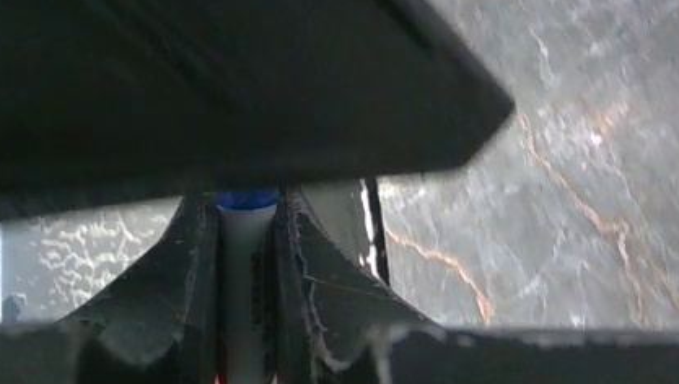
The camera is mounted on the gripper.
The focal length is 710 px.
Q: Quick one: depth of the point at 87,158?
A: Approx. 73 mm
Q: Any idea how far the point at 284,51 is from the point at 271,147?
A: Approx. 11 mm
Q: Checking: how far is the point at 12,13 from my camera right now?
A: Approx. 64 mm
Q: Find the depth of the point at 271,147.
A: Approx. 81 mm
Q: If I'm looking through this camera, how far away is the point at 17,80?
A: Approx. 67 mm
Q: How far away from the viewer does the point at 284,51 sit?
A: Approx. 78 mm
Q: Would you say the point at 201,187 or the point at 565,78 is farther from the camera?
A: The point at 565,78
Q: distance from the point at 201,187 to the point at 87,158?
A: Approx. 13 mm
